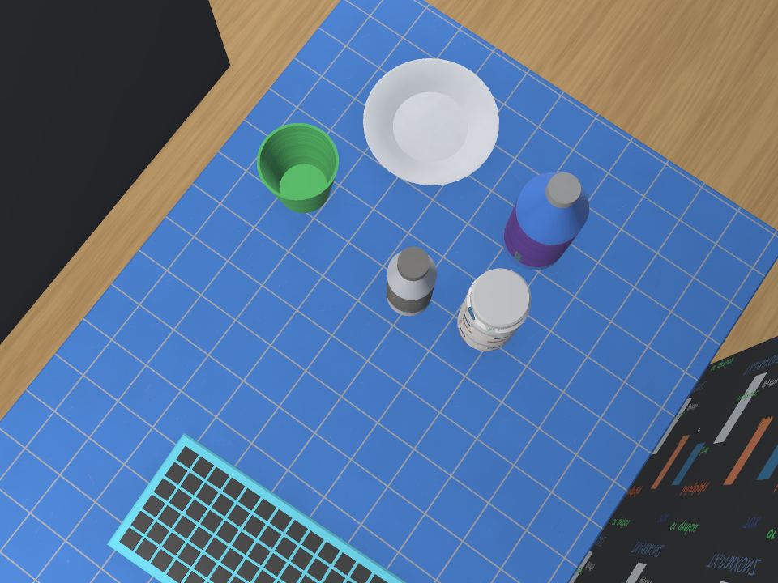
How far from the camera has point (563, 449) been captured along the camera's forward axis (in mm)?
958

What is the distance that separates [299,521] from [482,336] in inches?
10.18

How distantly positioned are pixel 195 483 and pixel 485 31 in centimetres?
118.1

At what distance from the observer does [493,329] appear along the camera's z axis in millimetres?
867

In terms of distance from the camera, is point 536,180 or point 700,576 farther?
point 700,576

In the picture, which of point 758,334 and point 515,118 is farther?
point 758,334

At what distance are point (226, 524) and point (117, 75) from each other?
0.815 metres

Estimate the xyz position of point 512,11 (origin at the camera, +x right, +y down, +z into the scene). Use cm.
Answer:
(24.1, -54.5, 181.4)

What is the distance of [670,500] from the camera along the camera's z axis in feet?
4.053

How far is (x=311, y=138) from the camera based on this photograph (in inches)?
38.00

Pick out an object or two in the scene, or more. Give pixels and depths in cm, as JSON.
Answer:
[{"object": "plate", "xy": [431, 121], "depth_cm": 103.2}]

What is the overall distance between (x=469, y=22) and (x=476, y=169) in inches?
35.33

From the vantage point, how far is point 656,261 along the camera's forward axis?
3.292 ft

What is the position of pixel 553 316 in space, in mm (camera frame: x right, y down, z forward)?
(175, 26, 989)

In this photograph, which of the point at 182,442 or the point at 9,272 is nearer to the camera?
the point at 182,442

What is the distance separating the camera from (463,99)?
40.72 inches

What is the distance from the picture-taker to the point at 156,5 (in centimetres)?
141.8

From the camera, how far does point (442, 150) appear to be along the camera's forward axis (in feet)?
3.362
